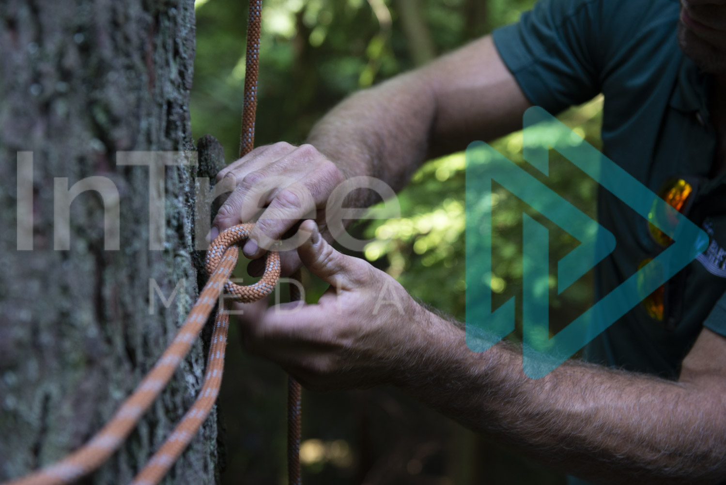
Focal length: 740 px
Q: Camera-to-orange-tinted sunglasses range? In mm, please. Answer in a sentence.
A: It's 752 mm away.
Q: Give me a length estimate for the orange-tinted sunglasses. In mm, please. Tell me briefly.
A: About 149 mm, I think.
